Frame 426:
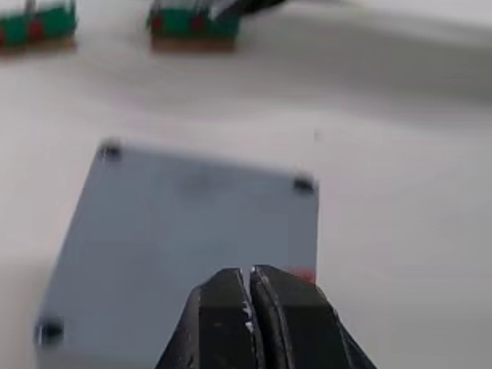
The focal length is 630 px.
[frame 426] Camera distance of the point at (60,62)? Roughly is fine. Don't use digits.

Twelve inches

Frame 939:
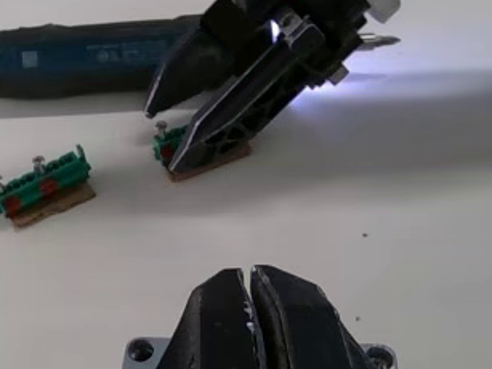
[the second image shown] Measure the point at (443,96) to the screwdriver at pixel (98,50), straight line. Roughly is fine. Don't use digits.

Seven inches

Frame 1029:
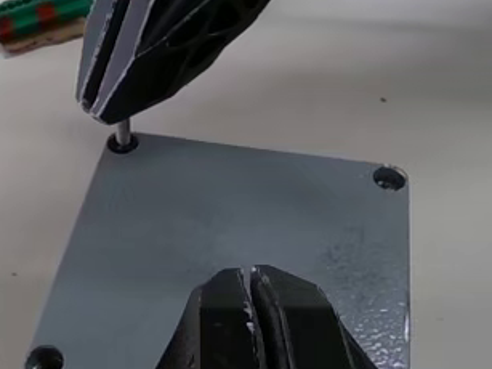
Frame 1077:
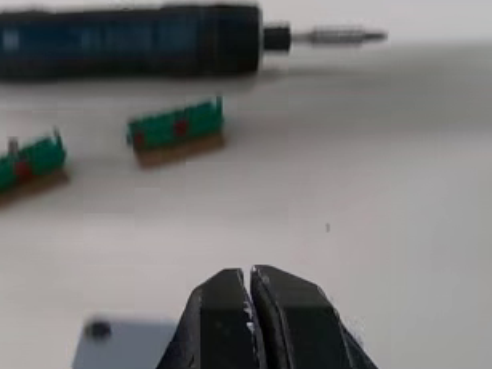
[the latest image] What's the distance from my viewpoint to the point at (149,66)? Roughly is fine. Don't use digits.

Thirteen inches

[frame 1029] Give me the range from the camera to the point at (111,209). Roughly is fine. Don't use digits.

Six inches

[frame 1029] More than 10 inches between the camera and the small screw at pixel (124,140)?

Nope

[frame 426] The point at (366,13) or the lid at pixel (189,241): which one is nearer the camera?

The lid at pixel (189,241)

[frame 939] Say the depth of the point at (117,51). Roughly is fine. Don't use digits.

Thirteen inches

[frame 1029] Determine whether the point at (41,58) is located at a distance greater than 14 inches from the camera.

Nope

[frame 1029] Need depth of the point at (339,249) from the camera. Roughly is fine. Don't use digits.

Six inches

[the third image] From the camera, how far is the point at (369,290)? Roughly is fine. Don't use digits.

Five inches

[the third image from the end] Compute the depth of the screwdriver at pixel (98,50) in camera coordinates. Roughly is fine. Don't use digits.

Thirteen inches

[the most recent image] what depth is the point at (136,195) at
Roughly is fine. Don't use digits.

Eleven inches

